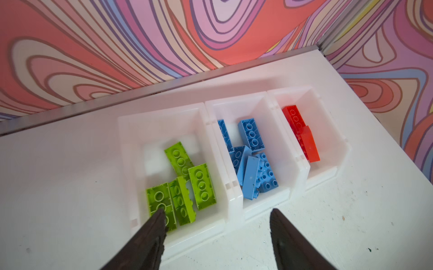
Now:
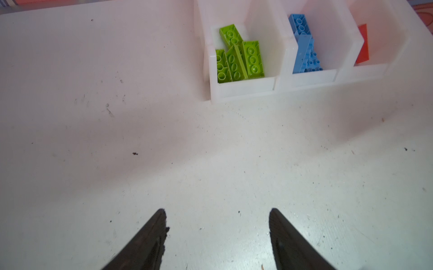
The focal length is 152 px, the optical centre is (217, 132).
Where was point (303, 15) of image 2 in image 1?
[253, 119]
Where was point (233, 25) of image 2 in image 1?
[178, 142]
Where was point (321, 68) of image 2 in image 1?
[276, 182]
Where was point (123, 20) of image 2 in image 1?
[41, 154]
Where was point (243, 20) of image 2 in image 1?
[189, 129]
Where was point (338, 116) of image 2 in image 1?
[300, 227]
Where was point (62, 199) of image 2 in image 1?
out of view
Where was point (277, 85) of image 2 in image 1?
[228, 227]
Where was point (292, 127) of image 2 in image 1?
[253, 257]
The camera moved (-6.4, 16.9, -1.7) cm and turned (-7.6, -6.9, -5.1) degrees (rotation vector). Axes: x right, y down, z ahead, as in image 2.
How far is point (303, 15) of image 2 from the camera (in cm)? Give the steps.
Match in image 1: (253, 119)
Lens distortion: small, but non-square pixels can throw off triangulation
Estimated depth ≈ 31.4 cm
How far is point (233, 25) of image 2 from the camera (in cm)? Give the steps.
Match in image 1: (178, 142)
Lens distortion: small, but non-square pixels can throw off triangulation
Estimated depth ≈ 29.0 cm
